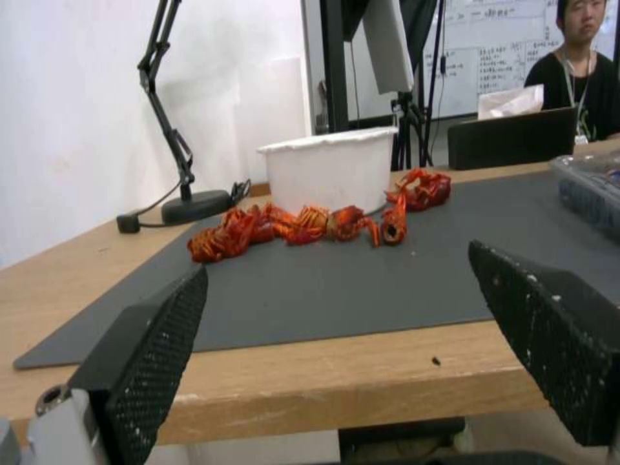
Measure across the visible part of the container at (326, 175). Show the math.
Physical span ≈ 17.6 cm
Edge pixels: (269, 182), (389, 168)
Apparent span = √((389 − 269)² + (182 − 168)²) = 121 px
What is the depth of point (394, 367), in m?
0.18
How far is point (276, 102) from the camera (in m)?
0.73
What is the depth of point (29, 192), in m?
0.84
